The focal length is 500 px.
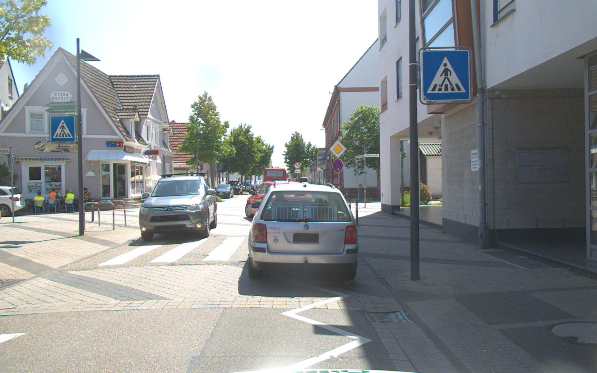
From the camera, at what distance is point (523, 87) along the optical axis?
10489mm

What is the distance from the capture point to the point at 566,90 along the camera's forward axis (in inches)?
414

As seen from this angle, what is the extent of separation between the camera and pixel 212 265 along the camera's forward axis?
30.1 feet

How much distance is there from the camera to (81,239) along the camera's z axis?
14315 millimetres

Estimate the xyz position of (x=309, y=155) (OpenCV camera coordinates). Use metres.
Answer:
(0.53, -2.44, 46.02)

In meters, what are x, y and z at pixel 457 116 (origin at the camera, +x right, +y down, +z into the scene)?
(3.86, -1.62, 12.60)

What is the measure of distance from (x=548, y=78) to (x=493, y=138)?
1551 mm

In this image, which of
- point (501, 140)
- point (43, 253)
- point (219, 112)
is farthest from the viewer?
point (219, 112)

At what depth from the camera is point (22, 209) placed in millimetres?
26768

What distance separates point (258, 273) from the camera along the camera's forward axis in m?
7.63

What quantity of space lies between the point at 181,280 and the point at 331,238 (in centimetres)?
255

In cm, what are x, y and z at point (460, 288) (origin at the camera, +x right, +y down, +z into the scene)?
(224, 144, 719)

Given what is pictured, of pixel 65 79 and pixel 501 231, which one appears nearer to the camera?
pixel 501 231

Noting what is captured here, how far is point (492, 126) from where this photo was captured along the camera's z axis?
33.9 ft

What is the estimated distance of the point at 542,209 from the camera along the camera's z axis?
34.6 ft

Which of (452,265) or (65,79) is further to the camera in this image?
(65,79)

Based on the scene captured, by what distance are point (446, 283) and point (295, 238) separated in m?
2.27

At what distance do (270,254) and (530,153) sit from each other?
6.50 m

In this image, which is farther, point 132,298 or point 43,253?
point 43,253

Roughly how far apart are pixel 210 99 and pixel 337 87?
11.5 m

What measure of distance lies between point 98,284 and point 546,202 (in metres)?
8.80

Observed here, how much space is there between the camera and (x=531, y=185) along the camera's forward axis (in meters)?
10.5

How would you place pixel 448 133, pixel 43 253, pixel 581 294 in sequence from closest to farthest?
pixel 581 294 < pixel 43 253 < pixel 448 133
